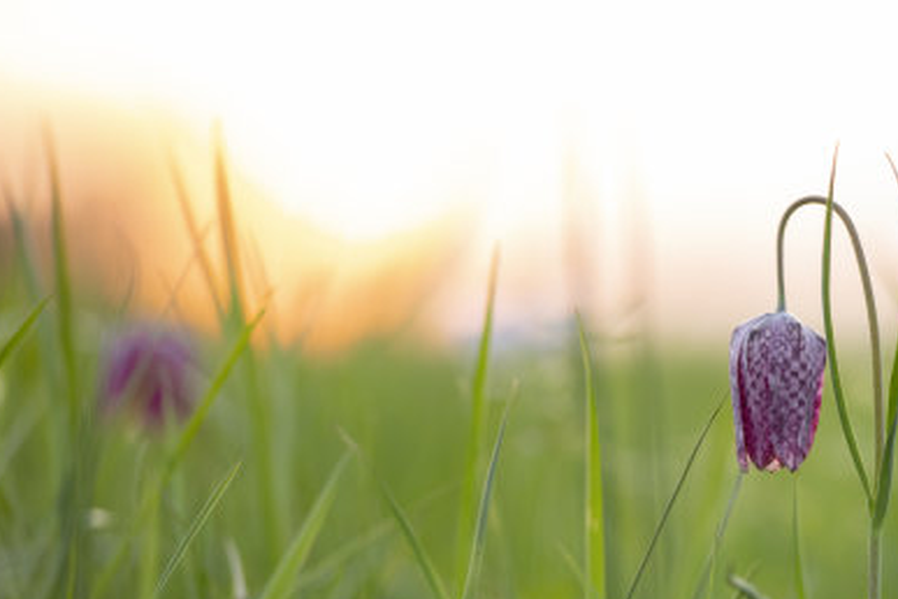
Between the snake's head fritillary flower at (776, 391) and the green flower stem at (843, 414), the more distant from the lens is the snake's head fritillary flower.
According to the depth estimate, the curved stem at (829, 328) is 35.9 cm from the camera.
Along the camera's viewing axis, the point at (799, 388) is 40.2 cm out.
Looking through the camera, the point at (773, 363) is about 40.2 cm away.
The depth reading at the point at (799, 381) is 40.1 cm.
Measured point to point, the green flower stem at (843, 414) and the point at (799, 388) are 5.6 cm apart.
